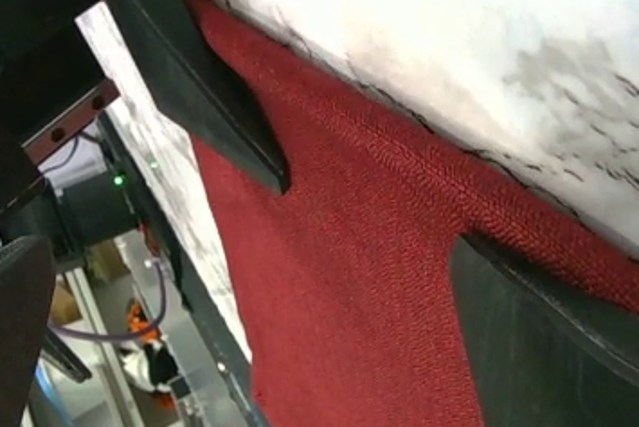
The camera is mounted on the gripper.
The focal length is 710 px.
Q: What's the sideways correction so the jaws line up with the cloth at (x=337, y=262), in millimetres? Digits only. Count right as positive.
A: +24
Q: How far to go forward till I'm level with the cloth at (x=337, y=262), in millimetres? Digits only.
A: 36
